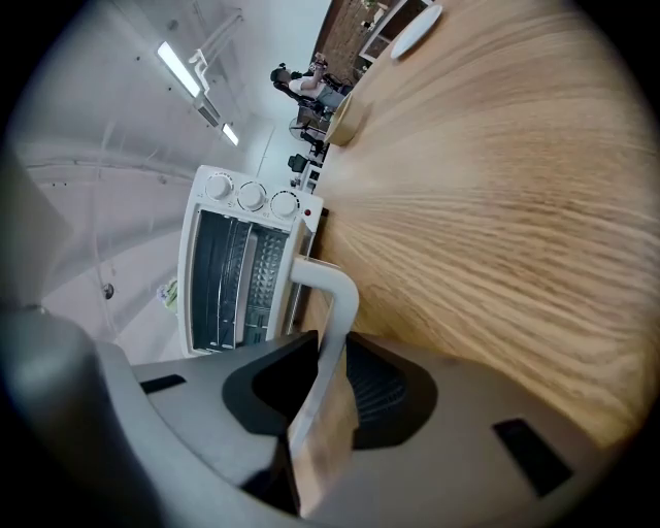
For the spot at pixel (289, 133) and the spot at pixel (228, 129), which is farther from the camera?
the spot at pixel (289, 133)
Report the depth value at the spot at pixel (256, 158). Report lengths in m.
~4.70 metres
The spot at pixel (231, 166) — depth (m)?
~4.48 metres
need distance the spot at pixel (289, 133) to the spot at pixel (232, 161)
Report lengths in m.
~2.29 metres
What's the distance from my viewpoint to the spot at pixel (232, 161) (m)?
~4.43 metres
